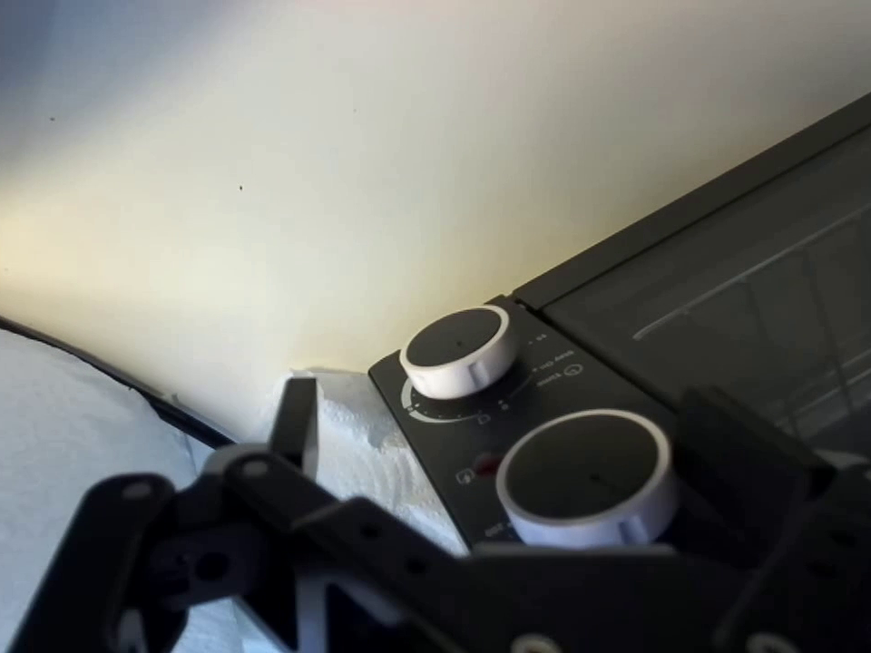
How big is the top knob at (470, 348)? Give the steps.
Physical size ≈ 3.8 cm
Endpoints: (410, 379), (509, 329)
Apparent size = √((509 - 410)² + (379 - 329)²) = 111 px
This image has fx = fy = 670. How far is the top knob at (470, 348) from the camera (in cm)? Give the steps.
Distance from the camera = focal length · physical size / apparent size = 670 · 3.8 / 111 = 22.9 cm
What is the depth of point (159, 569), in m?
0.099
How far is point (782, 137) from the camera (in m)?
0.306
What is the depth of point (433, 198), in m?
0.290
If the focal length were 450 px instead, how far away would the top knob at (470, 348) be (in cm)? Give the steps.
Distance from the camera = focal length · physical size / apparent size = 450 · 3.8 / 111 = 15.4 cm
